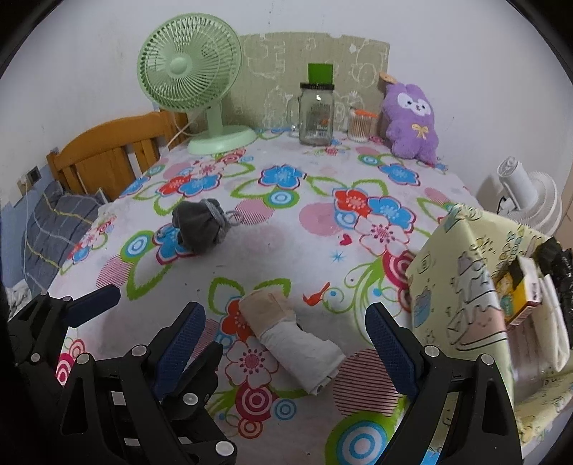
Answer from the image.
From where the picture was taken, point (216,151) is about 43.1 cm away.
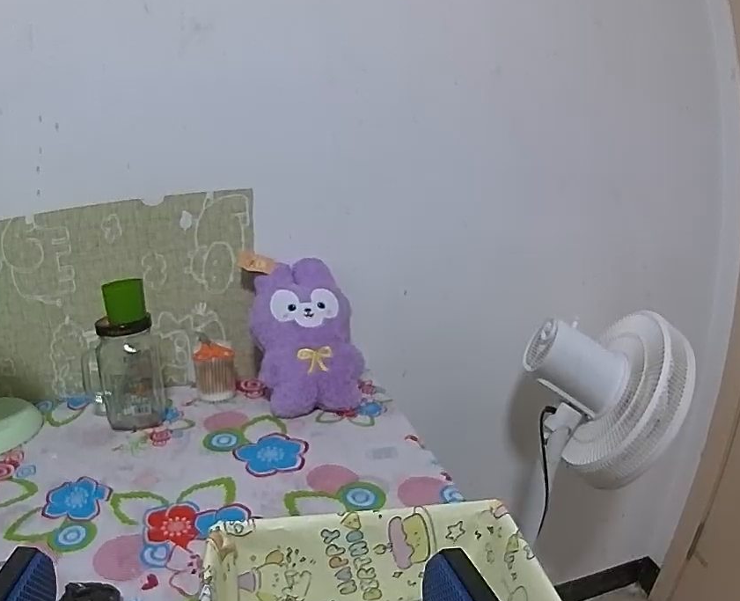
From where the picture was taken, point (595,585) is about 123.0 cm away.
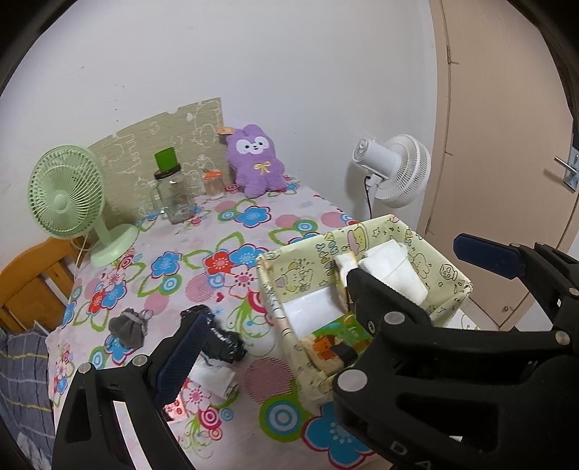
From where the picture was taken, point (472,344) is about 4.4 cm away.
